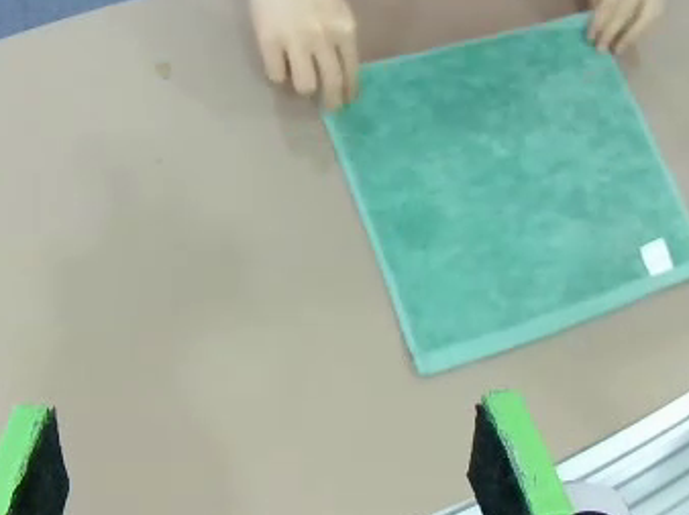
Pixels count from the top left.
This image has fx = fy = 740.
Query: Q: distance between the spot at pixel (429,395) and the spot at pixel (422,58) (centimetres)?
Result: ~35.2 cm
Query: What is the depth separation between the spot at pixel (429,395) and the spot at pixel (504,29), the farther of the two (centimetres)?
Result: ~13.5 cm
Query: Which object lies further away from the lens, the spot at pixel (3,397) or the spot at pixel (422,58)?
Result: the spot at pixel (422,58)
